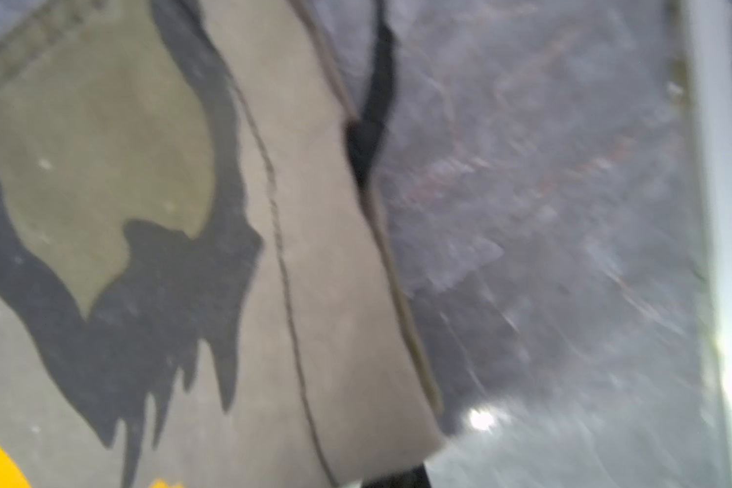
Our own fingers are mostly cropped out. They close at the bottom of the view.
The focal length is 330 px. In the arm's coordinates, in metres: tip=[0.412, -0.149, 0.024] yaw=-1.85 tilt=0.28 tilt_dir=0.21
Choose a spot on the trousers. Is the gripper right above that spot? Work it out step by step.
Trousers: pixel (172, 249)
Going straight down, the gripper lands at: (391, 444)
Gap right in the picture ~ -0.061 m
Gap up in the picture ~ 0.057 m
Picture right, in the arm's axes = (cos(yaw), sin(yaw)) = (cos(-1.85), sin(-1.85)) = (-0.276, -0.961)
Picture up, in the arm's axes = (-sin(yaw), cos(yaw)) = (0.961, -0.276)
Move = gap right * picture right + gap up * picture up = -0.061 * (-0.276, -0.961) + 0.057 * (0.961, -0.276) = (0.072, 0.043) m
Goal = tip + move = (0.412, -0.149) + (0.072, 0.043) = (0.484, -0.106) m
Distance to move = sqrt(0.072**2 + 0.043**2) = 0.084 m
Lined up (within 0.02 m)? 0.084 >= 0.02, so no
